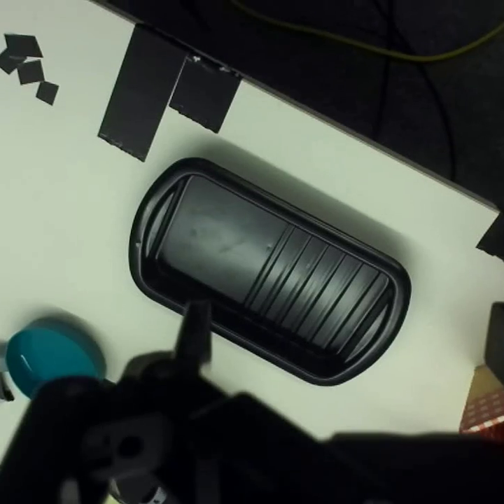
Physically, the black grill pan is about 26 centimeters in length.
